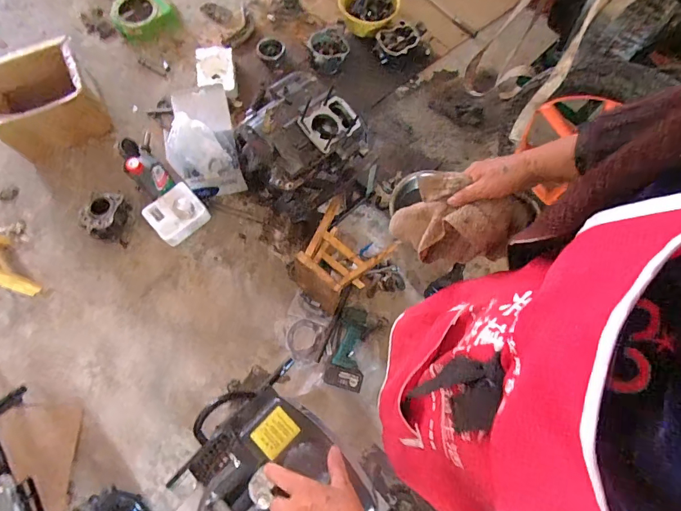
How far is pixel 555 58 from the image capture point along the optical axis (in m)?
1.22

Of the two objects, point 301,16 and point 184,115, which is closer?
point 184,115

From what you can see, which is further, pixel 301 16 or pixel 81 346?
pixel 301 16

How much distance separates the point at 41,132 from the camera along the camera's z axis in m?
1.45

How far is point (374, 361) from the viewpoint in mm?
1282

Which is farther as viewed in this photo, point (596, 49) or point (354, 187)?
point (354, 187)

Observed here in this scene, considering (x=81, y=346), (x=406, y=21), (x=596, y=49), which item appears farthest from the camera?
(x=406, y=21)

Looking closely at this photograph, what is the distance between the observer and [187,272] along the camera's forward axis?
1429mm

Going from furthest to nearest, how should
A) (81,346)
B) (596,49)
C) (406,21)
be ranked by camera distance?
(406,21) → (81,346) → (596,49)

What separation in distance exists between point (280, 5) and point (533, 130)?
120.1cm

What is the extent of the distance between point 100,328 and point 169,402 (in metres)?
0.34

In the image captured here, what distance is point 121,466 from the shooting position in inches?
47.31

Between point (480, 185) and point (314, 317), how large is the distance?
892 mm

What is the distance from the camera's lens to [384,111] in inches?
65.72

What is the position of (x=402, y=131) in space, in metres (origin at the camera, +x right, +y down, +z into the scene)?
(0.227, -0.452, 1.475)

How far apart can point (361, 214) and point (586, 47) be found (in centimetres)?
80.5

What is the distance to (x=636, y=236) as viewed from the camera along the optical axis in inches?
8.91

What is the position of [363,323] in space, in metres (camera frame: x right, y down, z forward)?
(0.074, 0.223, 1.317)

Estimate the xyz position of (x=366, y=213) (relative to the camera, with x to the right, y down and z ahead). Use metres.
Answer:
(0.093, -0.153, 1.470)

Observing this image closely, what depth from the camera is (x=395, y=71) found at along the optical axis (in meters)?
1.72

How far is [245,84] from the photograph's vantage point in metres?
1.70

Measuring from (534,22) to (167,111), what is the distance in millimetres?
1403

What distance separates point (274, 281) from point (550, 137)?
994 millimetres
